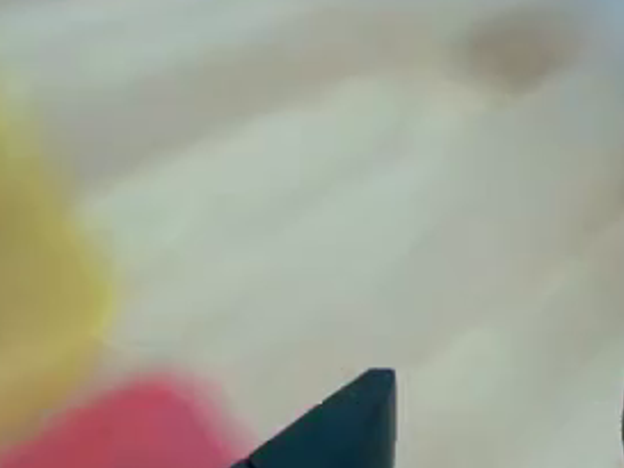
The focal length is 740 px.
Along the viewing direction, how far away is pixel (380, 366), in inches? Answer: 12.6
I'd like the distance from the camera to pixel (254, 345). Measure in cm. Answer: 31.2
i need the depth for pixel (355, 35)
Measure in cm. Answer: 39.8
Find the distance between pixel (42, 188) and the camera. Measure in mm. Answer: 322
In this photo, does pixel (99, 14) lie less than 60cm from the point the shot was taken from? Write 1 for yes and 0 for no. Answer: 1
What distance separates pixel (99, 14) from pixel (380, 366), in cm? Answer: 20.7
